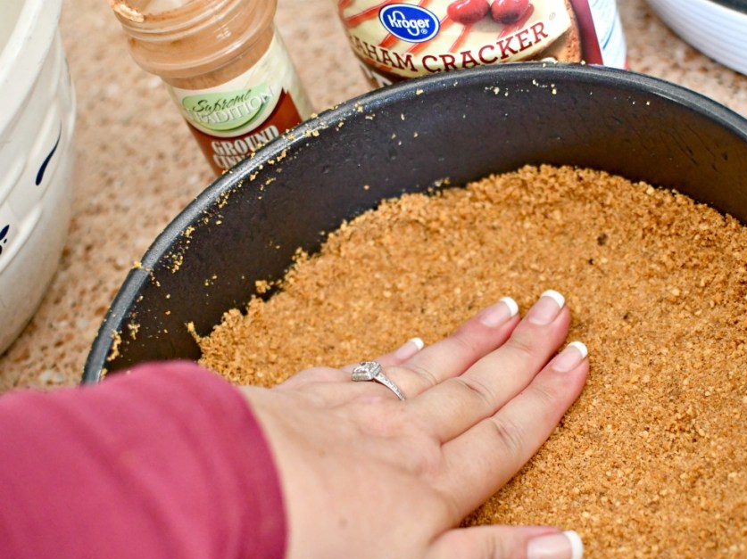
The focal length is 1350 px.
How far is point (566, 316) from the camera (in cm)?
52.9
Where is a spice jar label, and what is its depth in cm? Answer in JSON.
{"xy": [244, 108], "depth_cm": 55.6}
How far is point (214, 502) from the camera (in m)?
0.379
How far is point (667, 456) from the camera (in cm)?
48.3
